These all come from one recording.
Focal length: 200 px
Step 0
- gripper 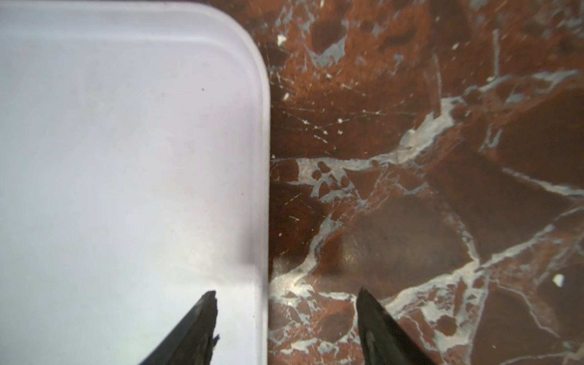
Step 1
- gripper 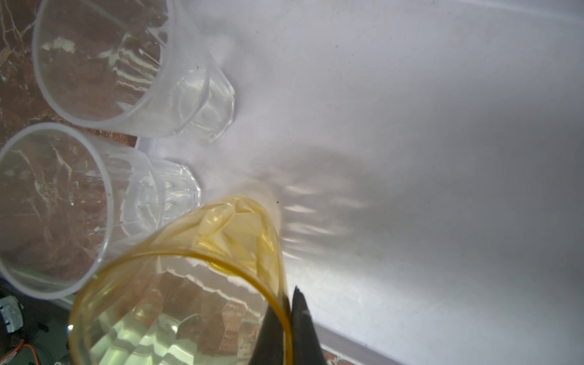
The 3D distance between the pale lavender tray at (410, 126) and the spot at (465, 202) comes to 63 millimetres.
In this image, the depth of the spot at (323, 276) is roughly 164 millimetres.
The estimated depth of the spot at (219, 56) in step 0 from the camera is 97 millimetres.
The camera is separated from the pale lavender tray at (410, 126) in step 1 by 153 millimetres.
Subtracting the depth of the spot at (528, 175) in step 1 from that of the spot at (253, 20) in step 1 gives 36 millimetres.
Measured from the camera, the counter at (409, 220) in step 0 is 114 millimetres away.
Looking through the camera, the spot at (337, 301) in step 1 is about 162 millimetres away.
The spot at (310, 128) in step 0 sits 106 millimetres from the camera.
